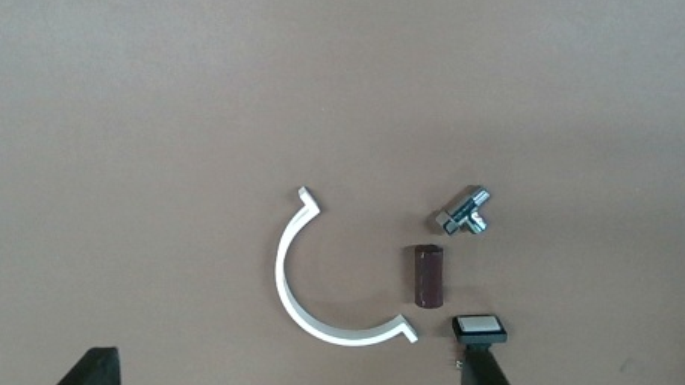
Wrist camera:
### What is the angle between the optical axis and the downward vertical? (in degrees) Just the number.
13

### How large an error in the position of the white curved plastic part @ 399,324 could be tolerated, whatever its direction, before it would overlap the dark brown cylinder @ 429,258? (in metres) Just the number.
0.022

